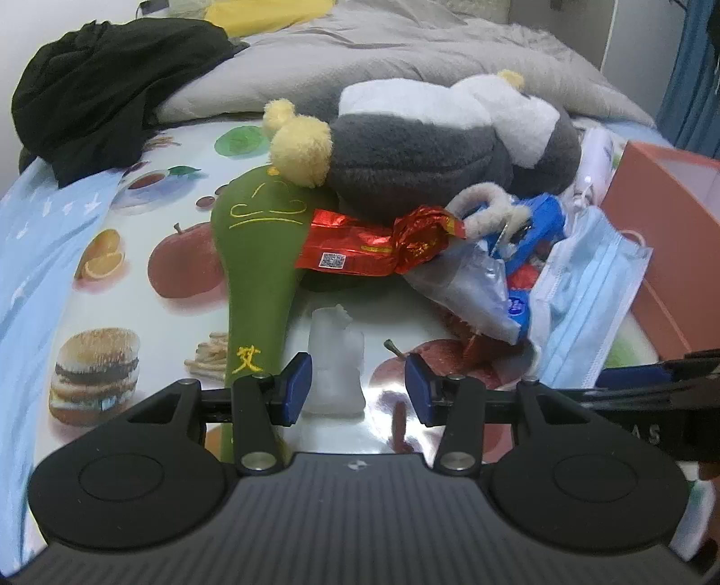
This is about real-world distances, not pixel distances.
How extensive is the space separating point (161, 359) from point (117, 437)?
0.17 meters

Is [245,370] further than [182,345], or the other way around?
[182,345]

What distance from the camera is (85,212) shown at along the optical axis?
1.027ft

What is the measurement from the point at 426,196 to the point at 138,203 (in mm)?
310

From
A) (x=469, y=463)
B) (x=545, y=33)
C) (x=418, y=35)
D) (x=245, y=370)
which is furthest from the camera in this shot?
(x=545, y=33)

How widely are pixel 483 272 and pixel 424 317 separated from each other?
0.201 feet

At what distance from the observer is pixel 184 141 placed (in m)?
0.40

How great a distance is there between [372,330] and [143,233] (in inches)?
9.64

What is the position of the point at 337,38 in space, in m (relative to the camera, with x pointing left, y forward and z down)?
(0.049, 0.608, -0.546)

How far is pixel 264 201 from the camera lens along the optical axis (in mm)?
229

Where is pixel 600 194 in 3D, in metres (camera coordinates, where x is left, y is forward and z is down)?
(-0.250, 0.274, -0.091)

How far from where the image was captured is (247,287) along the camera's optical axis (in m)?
0.20

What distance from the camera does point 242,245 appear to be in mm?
213

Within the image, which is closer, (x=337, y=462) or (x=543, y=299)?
(x=337, y=462)

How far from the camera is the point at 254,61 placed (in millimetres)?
487

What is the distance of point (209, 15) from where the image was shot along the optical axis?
108.7 centimetres

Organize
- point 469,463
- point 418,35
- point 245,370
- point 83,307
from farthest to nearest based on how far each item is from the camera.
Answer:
1. point 418,35
2. point 83,307
3. point 245,370
4. point 469,463

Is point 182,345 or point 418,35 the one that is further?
point 418,35

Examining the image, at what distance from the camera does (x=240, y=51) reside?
0.68m

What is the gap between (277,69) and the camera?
1.441ft

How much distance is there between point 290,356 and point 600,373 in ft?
0.70

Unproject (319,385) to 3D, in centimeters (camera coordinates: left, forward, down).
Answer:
(2.3, 18.9, 6.0)

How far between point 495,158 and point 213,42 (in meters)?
0.60
